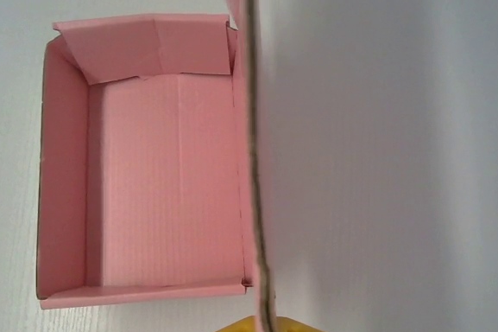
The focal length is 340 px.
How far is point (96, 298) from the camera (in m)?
0.177
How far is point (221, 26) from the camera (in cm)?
19.6
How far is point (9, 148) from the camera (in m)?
0.215
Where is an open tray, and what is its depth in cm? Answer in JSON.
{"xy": [150, 169], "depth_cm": 21.8}
